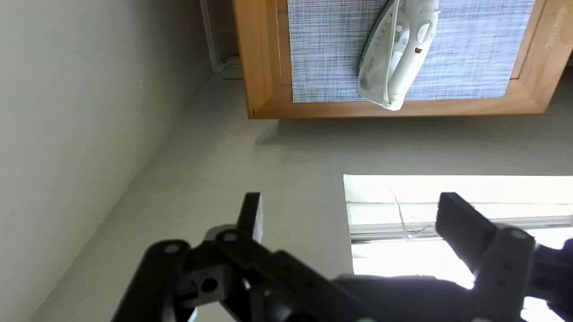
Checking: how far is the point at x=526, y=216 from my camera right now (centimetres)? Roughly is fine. From the viewpoint of this photo, the point at x=526, y=216 is 65 cm away.
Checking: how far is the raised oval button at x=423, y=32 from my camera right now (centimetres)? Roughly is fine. From the viewpoint of this photo, the raised oval button at x=423, y=32 is 52 cm away.
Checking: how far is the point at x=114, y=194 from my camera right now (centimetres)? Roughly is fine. From the viewpoint of this photo, the point at x=114, y=194 is 68 cm away.
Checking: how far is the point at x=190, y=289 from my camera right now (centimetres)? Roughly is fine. From the viewpoint of this photo, the point at x=190, y=289 is 11 cm away.
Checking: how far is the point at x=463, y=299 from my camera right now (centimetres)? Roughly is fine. From the viewpoint of this photo, the point at x=463, y=299 is 8 cm away.
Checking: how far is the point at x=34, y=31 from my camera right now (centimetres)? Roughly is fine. From the viewpoint of this photo, the point at x=34, y=31 is 50 cm away.
